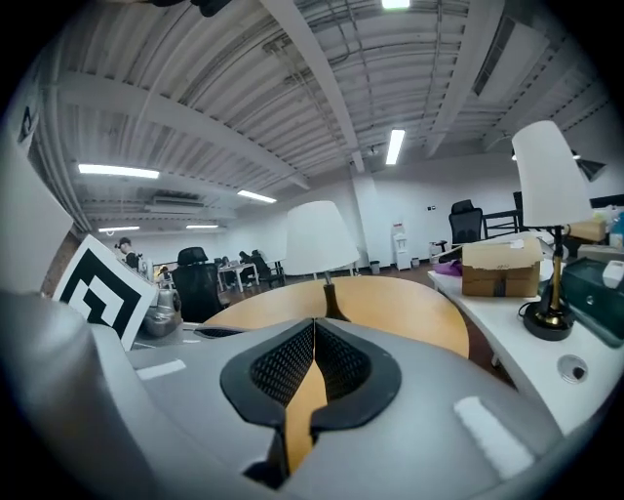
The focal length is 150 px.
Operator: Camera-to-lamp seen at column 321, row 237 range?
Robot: 34 centimetres.
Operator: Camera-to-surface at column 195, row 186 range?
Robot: 273 centimetres.
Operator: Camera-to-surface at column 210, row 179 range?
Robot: 292 centimetres.
